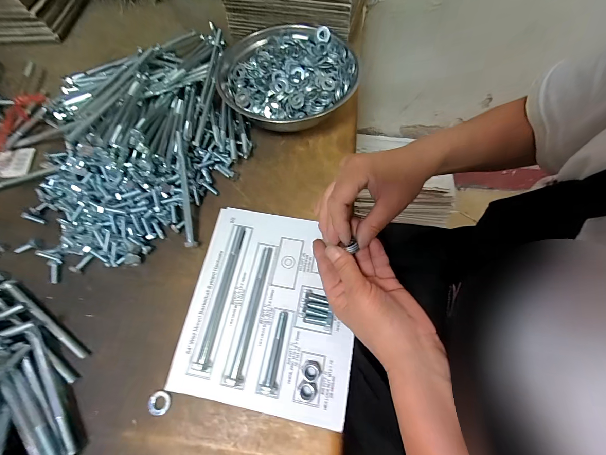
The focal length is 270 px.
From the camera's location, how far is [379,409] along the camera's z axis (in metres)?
0.332

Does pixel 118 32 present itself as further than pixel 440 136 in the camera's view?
Yes

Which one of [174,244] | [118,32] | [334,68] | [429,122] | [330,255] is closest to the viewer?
[330,255]

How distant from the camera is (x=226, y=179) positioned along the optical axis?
410 mm

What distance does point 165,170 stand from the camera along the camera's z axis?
38.3 centimetres

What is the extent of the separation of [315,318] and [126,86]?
19.72 inches

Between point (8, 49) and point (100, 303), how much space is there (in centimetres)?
65.2

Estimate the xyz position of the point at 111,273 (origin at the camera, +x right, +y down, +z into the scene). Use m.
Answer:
(-0.257, 0.062, 0.360)

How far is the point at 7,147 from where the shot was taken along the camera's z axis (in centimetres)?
45.3

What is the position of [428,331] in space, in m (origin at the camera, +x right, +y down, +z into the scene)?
(0.104, 0.087, 0.221)

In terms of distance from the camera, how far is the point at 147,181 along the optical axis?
14.54 inches

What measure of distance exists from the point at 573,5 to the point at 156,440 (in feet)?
3.865

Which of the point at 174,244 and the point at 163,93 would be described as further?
the point at 163,93

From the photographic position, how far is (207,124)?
0.452 m

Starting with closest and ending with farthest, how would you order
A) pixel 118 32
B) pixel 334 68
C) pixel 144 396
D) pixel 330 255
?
pixel 330 255
pixel 144 396
pixel 334 68
pixel 118 32

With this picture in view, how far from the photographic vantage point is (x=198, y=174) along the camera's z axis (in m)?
0.403

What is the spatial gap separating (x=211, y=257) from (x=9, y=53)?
2.284ft

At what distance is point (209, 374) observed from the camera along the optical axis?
0.292 meters

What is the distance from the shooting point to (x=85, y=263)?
360mm

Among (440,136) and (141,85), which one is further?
(141,85)

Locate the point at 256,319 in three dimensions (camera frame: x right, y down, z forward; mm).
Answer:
(-55, 107, 313)

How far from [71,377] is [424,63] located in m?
0.951

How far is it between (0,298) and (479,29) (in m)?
1.055
